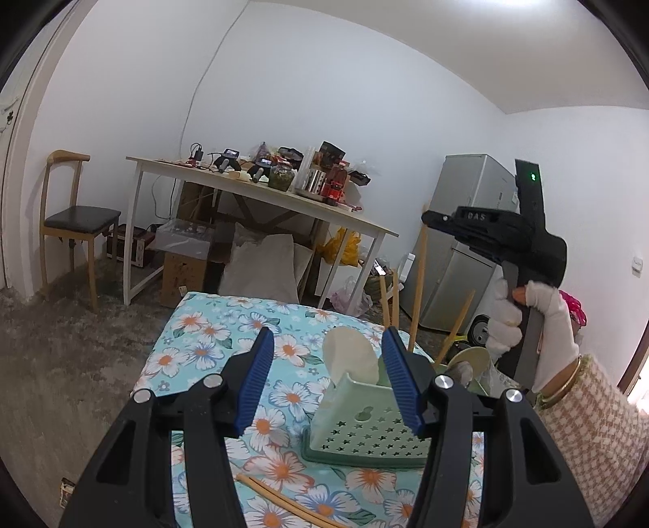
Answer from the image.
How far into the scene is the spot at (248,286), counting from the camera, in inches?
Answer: 55.3 inches
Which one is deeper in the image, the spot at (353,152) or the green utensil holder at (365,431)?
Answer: the spot at (353,152)
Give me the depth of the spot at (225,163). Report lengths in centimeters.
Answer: 118.3 centimeters
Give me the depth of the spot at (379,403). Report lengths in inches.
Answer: 8.0 inches
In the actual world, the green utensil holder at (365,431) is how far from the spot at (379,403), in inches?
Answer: 1.8 inches
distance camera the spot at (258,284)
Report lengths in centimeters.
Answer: 144.0 centimeters
